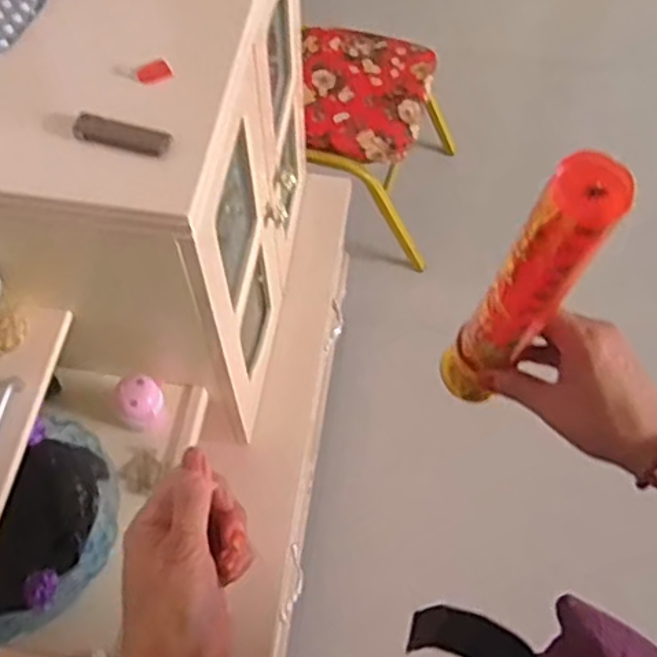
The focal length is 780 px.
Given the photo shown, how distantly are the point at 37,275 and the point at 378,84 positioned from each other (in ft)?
2.753

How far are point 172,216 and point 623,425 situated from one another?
0.367m

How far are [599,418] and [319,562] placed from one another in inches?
37.84

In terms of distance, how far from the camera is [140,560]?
0.403 metres

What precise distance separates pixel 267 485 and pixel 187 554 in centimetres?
69.2

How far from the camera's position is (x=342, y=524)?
134.7 centimetres

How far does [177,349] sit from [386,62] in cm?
79.4

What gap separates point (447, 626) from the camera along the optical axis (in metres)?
0.538

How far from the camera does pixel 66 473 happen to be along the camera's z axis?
832 mm

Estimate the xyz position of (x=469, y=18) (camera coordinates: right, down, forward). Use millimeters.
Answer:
(440, -971, 2324)

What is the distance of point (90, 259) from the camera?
31.97 inches

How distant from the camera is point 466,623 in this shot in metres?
0.530

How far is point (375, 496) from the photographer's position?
1360mm

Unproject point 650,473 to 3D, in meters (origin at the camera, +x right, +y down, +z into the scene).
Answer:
(0.176, 0.077, 0.434)

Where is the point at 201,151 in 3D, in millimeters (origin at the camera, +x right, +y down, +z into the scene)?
(-103, -145, 619)

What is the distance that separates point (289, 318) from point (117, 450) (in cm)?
36.7

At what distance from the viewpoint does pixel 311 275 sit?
1240 millimetres

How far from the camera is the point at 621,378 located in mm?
436
